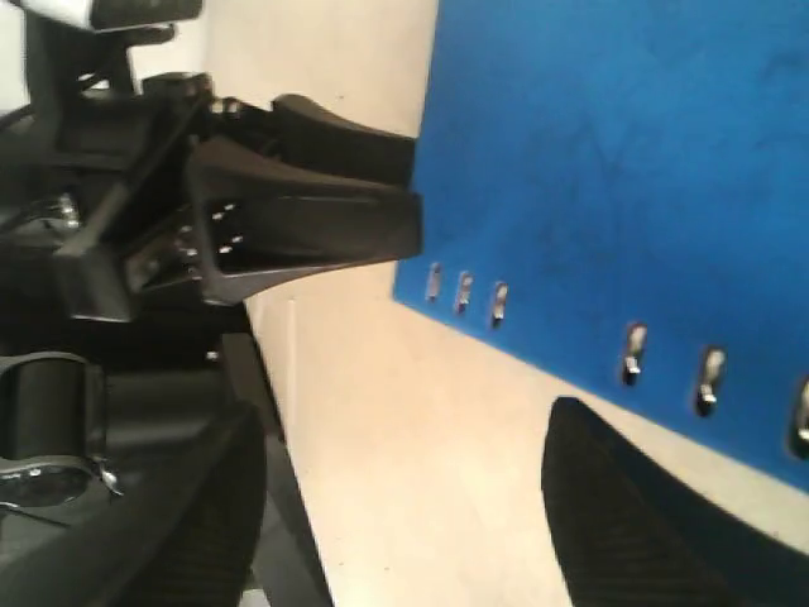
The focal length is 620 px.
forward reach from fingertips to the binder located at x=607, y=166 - 4.9 cm
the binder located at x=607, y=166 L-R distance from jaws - Right 5.0 cm
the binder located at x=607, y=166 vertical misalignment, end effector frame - Up 4.4 cm
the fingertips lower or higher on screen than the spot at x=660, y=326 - Lower
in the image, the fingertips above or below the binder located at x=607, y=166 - Below
